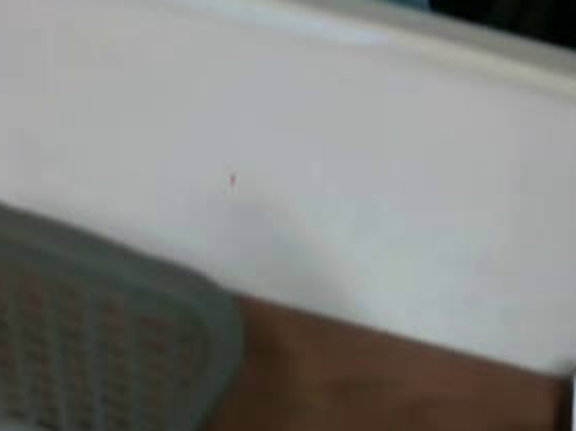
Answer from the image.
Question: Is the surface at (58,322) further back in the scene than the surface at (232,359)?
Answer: Yes

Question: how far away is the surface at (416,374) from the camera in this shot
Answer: The depth is 768 mm.

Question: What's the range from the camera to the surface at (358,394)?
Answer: The surface at (358,394) sits about 743 mm away.

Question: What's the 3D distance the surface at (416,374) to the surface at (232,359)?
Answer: ~401 mm

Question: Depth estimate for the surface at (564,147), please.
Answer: I'd say 596 mm.

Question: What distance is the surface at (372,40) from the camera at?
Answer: Depth: 598 mm.

